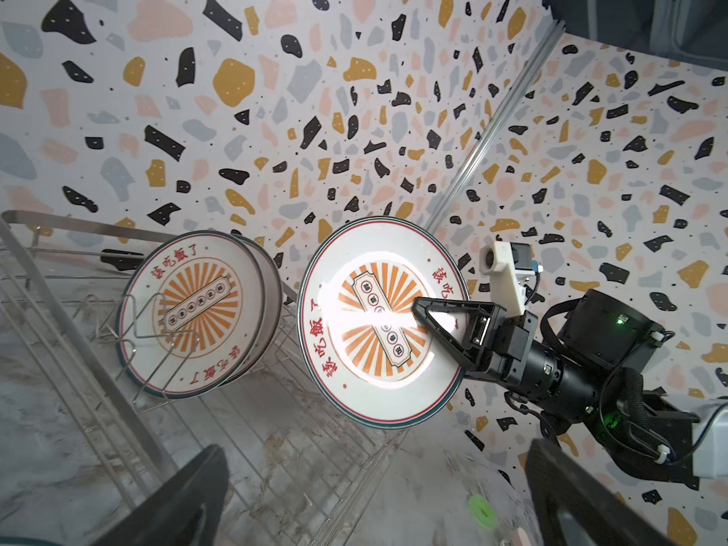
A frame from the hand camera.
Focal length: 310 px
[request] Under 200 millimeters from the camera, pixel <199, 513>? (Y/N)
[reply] Y.
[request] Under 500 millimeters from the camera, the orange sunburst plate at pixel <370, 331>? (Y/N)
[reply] Y.
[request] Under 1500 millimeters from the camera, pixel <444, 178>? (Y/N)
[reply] Y.
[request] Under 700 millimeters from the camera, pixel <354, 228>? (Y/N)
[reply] Y.
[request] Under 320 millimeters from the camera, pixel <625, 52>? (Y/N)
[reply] N.
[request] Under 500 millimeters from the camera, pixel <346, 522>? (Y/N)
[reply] Y.
